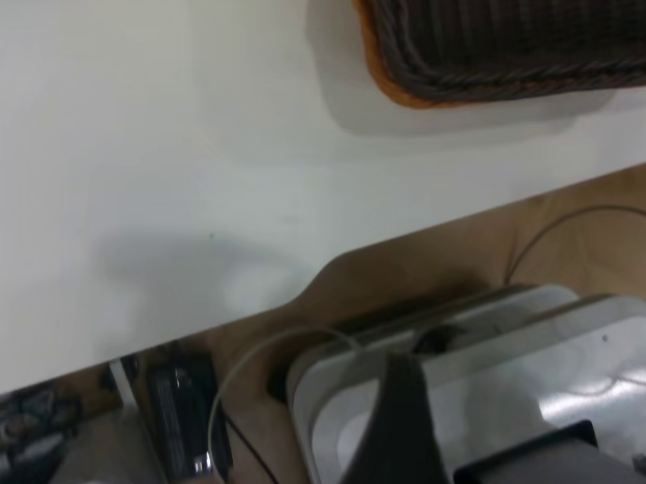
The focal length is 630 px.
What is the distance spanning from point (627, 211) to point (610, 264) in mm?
120

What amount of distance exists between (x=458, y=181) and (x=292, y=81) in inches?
6.04

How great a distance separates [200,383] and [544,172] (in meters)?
0.770

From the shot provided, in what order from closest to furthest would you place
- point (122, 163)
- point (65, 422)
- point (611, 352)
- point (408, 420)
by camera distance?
point (408, 420), point (122, 163), point (611, 352), point (65, 422)

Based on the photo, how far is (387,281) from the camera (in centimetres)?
126.1

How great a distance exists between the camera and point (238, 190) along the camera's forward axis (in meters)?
0.479

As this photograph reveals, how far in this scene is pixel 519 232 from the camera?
1.315 metres

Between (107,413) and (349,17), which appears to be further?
(107,413)

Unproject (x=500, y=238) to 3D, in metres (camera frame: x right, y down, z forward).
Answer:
(0.366, -0.007, 1.307)

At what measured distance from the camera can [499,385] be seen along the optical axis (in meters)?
0.590

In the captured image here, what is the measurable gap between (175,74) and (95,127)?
69 millimetres

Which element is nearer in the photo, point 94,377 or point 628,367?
point 628,367

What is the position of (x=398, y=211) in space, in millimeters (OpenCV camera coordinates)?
(60, -24, 502)

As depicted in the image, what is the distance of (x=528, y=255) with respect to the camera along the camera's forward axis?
1321 millimetres

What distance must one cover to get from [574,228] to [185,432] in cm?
88.0

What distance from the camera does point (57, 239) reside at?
45.8 centimetres

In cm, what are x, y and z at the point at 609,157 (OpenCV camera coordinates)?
(24.0, -7.1, 53.5)

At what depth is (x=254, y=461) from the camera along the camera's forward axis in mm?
1198

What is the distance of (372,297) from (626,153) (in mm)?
757

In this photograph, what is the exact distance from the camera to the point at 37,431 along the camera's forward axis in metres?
1.021

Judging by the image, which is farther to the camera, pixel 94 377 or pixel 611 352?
pixel 94 377

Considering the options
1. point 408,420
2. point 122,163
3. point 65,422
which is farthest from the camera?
point 65,422

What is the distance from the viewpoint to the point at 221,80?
47.5 cm
